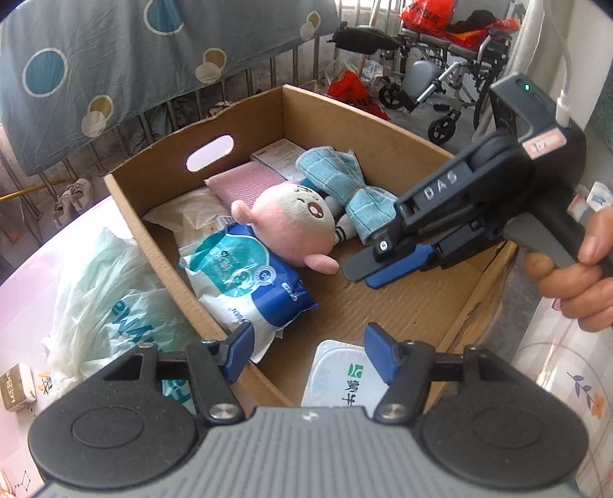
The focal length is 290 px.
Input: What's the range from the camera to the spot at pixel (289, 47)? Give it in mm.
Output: ~1166 mm
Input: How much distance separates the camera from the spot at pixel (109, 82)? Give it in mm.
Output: ~784 mm
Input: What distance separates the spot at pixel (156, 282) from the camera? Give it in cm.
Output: ~23.0 cm
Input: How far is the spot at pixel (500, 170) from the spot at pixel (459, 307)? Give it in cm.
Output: ~20.1 cm
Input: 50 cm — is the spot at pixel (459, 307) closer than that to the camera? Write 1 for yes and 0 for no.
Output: 1
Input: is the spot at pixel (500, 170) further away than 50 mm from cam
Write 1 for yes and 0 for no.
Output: 1
